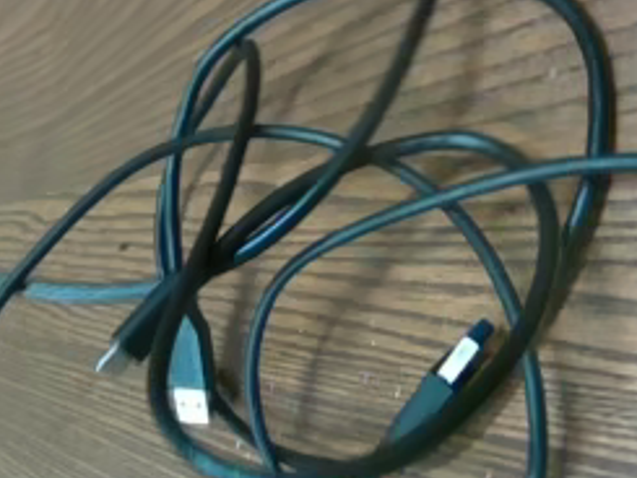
> Depth to the spot at (x=375, y=40), please. Answer in centimetres. Reply in plain English.
The camera is 25.7 cm from the spot at (x=375, y=40).
> Depth to the spot at (x=594, y=411), please. Answer in centimetres. Reply in plain English.
The camera is 18.4 cm from the spot at (x=594, y=411).
> Depth to the spot at (x=308, y=385), please. Answer in centimetres. Reply in plain English.
The camera is 25.4 cm from the spot at (x=308, y=385).
> Depth to the spot at (x=230, y=162), please. Answer in centimetres. Reply in plain English.
The camera is 25.6 cm from the spot at (x=230, y=162).
> Depth to the spot at (x=29, y=3), please. Answer in centimetres. Reply in plain English.
The camera is 49.2 cm from the spot at (x=29, y=3).
